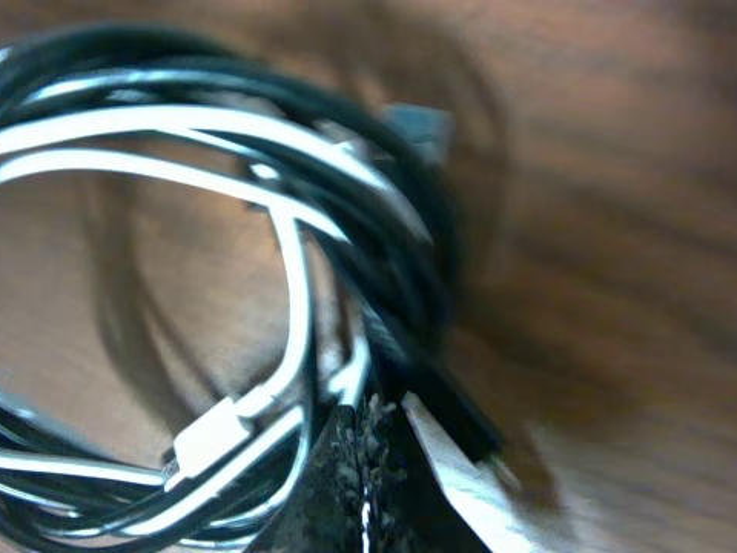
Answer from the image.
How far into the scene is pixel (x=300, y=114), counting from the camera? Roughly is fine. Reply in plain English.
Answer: It's 88 millimetres away.
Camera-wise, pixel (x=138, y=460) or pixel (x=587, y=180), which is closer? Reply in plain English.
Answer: pixel (x=587, y=180)
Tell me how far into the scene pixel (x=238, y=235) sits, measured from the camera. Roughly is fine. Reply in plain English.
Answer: Depth: 125 millimetres.
